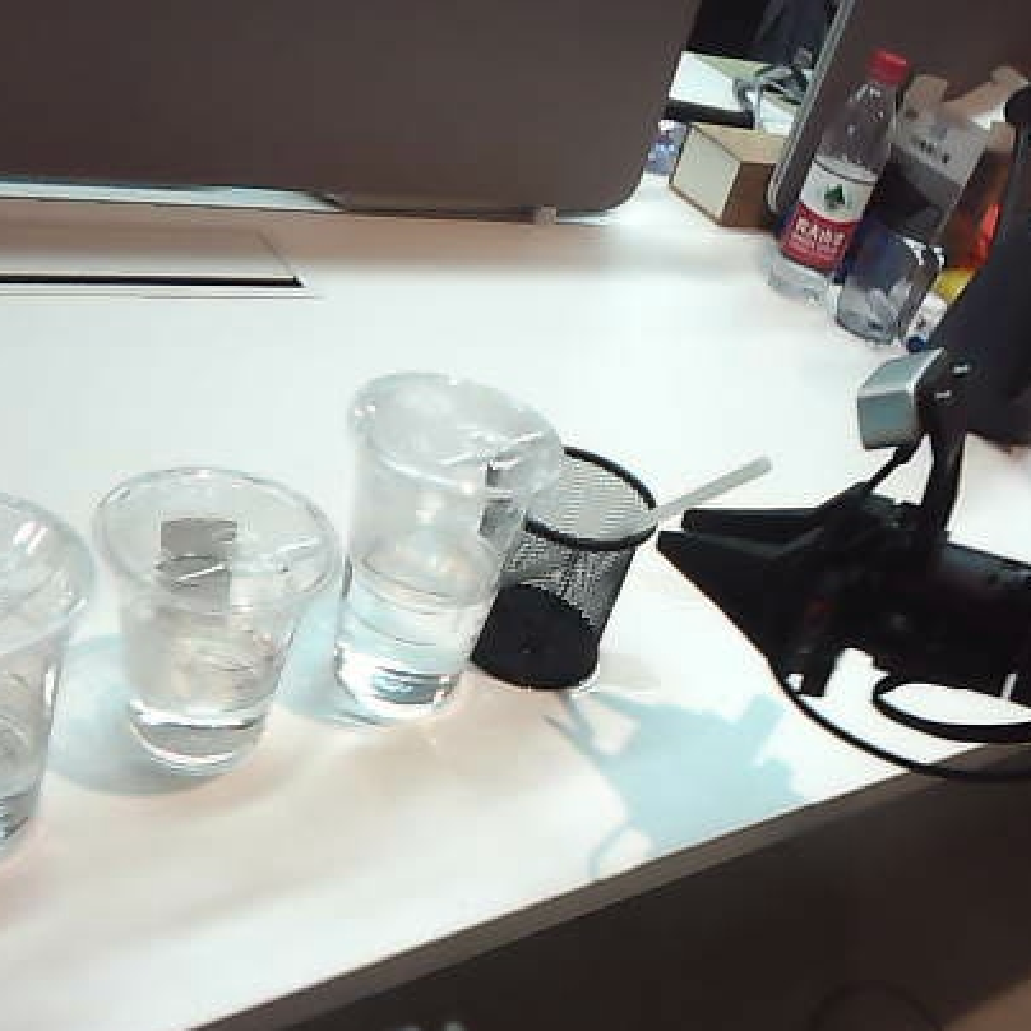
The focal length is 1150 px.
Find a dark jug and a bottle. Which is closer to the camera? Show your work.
Dark jug: pixel (1024, 317), depth ~ 100.6 cm
Bottle: pixel (851, 159), depth ~ 117.3 cm
Comparison: 100.6 < 117.3
Answer: dark jug
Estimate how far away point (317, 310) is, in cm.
89.7
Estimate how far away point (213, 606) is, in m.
0.45
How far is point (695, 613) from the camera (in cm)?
71.4
